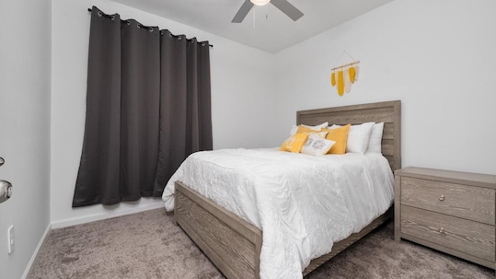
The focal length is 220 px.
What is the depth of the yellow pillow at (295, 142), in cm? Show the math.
Edges: (280, 149), (307, 133)
Actual size ≈ 36.7 cm
Size in the image = √((307 − 280)² + (149 − 133)²) = 31 px
Depth = focal length × actual size / size in the image = 220 × 36.7 / 31 = 260.5 cm
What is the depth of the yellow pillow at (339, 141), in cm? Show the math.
Edges: (338, 126), (338, 154)
Actual size ≈ 31.0 cm
Size in the image = 154 − 126 = 28 px
Depth = focal length × actual size / size in the image = 220 × 31.0 / 28 = 243.6 cm
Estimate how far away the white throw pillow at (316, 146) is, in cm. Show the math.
Edges: (305, 141), (328, 151)
Actual size ≈ 25.9 cm
Size in the image = √((328 − 305)² + (151 − 141)²) = 25 px
Depth = focal length × actual size / size in the image = 220 × 25.9 / 25 = 227.9 cm
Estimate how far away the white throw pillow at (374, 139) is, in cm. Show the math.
Edges: (376, 122), (373, 153)
Actual size ≈ 34.4 cm
Size in the image = √((376 − 373)² + (153 − 122)²) = 31 px
Depth = focal length × actual size / size in the image = 220 × 34.4 / 31 = 244.1 cm
